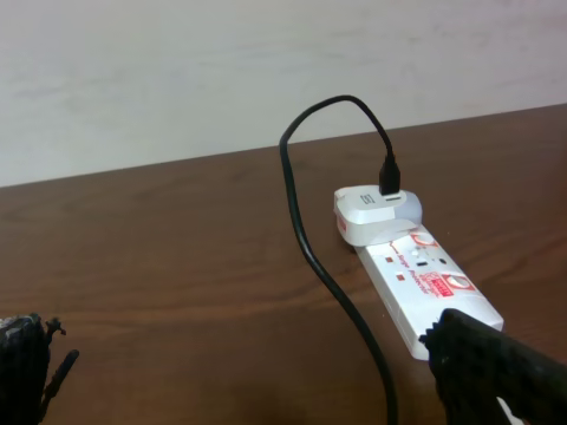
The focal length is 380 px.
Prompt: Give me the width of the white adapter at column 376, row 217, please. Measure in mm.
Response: 72

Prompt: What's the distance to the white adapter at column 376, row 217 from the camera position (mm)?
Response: 330

